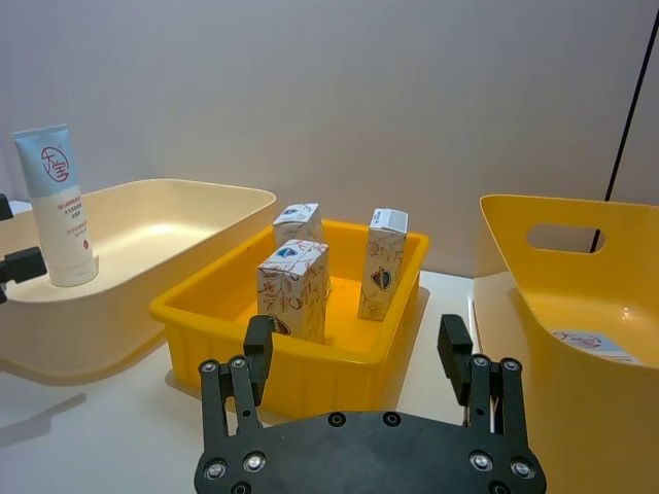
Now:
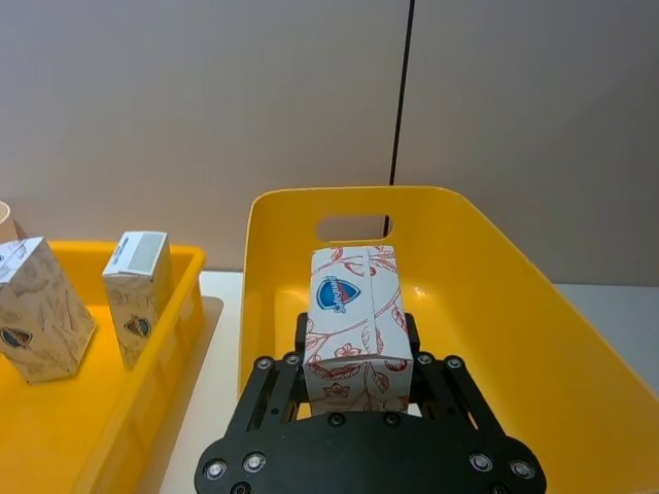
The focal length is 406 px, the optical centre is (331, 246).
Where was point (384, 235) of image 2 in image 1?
[592, 250]
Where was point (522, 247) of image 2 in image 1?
out of view
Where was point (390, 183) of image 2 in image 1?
[606, 200]
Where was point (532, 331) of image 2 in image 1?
out of view
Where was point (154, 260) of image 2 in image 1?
[405, 226]
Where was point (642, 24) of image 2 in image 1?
out of view
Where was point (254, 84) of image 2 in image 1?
[490, 107]
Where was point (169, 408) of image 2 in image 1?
[398, 348]
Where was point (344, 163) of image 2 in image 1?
[561, 178]
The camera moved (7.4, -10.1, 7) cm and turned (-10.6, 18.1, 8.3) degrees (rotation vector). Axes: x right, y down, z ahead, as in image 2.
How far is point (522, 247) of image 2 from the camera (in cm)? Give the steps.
Same point in image 1: out of view, so can't triangulate
Estimated depth ≈ 44.6 cm
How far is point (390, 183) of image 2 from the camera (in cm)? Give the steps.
Same point in image 1: (606, 200)
Lens distortion: small
Corrected for the turn = (606, 200) rotated by (10.6, -18.1, -8.3) degrees = (442, 106)
Shift in y = 106 − 183 = -77 px
Pixels from centre = 106 − 246 = -140 px
Depth = (focal length × move down − pixels from centre × move ahead) / shift = (406 × (-10.1) − (-140) × 7) / (-77) = (-4100.6 − (-980)) / (-77) = -3120.6 / (-77) = 40.5 cm
